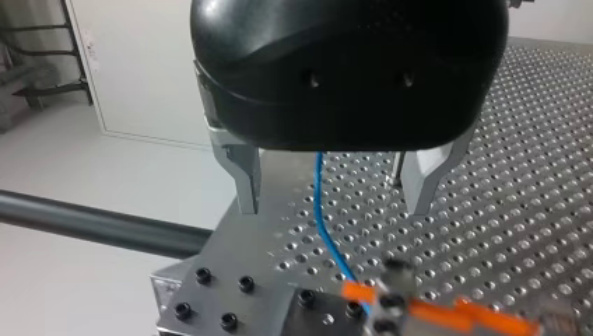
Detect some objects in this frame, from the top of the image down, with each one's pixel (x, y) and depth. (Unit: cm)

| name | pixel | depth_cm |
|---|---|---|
| black metal pipe | [67, 18] | 175.4 |
| white cabinet door | [139, 53] | 153.5 |
| black metal pipe | [74, 86] | 193.6 |
| black metal pipe | [148, 235] | 36.9 |
| black bolt | [203, 275] | 28.9 |
| black bolt | [246, 284] | 28.1 |
| black bolt | [306, 297] | 27.2 |
| black bolt | [354, 310] | 26.3 |
| black bolt | [182, 311] | 26.2 |

